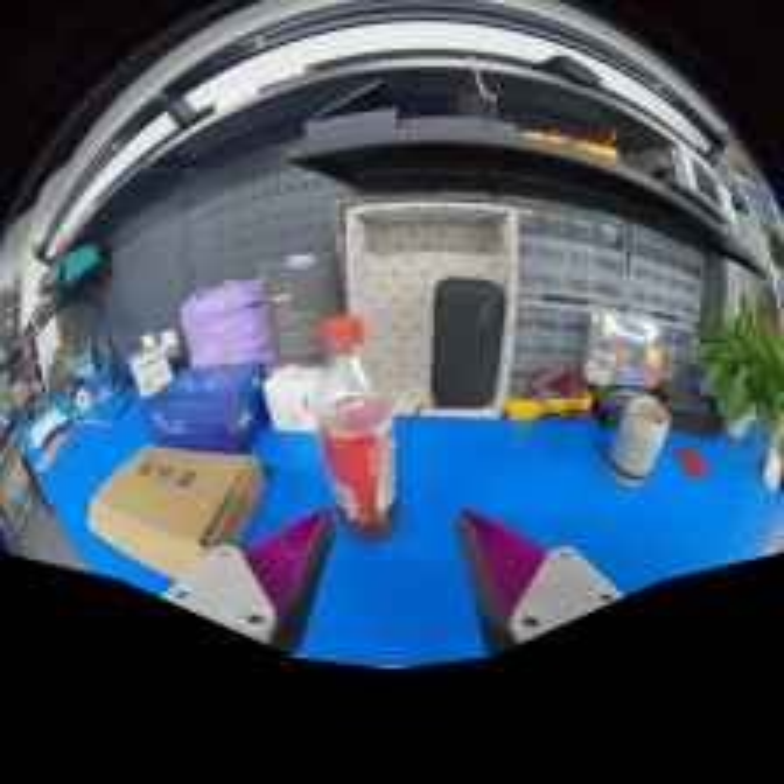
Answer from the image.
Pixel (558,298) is 20 cm above the table.
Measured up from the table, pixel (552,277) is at 24 cm.
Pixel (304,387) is 8 cm above the table.
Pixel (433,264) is 25 cm above the table.
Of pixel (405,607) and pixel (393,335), pixel (405,607) is lower.
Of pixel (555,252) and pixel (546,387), pixel (546,387) is lower.
